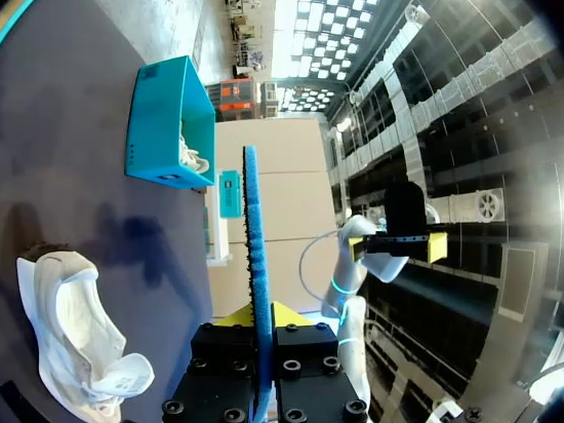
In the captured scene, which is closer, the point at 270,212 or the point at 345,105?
the point at 270,212

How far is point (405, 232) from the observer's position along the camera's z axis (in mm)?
282

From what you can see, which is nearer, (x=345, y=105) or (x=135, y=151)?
(x=135, y=151)

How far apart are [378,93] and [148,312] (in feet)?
24.261

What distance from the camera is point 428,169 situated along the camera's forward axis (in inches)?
166.11

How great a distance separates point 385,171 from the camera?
19.496ft

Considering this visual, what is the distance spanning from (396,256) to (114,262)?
50.7 cm

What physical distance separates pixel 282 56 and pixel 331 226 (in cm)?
661.4

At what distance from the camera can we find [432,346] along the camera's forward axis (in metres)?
3.395

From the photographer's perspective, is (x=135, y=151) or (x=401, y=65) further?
(x=401, y=65)

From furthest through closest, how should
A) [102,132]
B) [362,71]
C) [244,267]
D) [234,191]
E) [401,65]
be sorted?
[362,71] → [401,65] → [244,267] → [234,191] → [102,132]

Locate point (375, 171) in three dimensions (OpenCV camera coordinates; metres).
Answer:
(2.990, -1.263, 6.378)

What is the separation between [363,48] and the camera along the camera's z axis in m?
5.507

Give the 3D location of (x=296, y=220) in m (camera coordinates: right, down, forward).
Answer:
(0.167, 0.097, 2.424)

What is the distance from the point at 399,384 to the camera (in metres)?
3.895

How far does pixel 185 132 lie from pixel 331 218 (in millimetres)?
1999

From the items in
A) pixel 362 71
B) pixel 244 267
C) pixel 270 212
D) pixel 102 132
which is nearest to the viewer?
pixel 102 132

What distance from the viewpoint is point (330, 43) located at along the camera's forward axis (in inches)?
218.49

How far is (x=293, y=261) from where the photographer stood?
2310 mm

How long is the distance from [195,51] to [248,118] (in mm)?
1794

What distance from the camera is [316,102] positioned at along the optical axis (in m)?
7.662

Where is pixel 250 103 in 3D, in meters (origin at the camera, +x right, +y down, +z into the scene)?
(-0.564, -2.066, 3.740)

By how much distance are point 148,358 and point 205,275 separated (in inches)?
25.29
